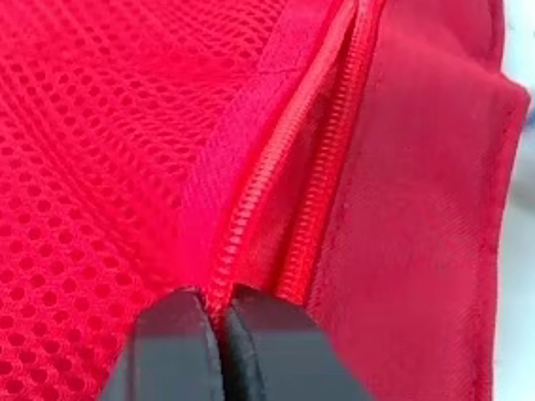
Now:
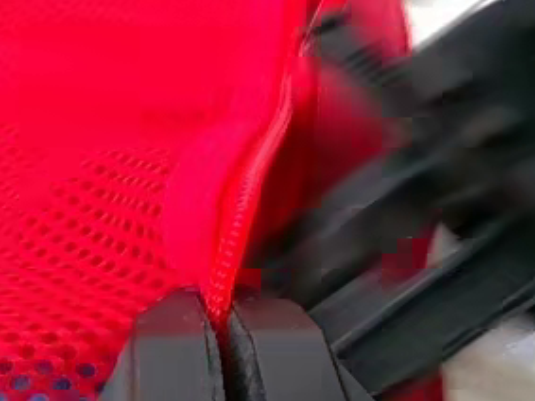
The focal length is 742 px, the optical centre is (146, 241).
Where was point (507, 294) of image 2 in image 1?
moved
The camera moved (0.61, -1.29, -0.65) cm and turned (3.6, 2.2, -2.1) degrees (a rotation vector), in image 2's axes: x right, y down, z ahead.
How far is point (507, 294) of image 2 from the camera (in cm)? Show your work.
Match in image 1: it moved, so can't triangulate
Depth ≈ 12.3 cm
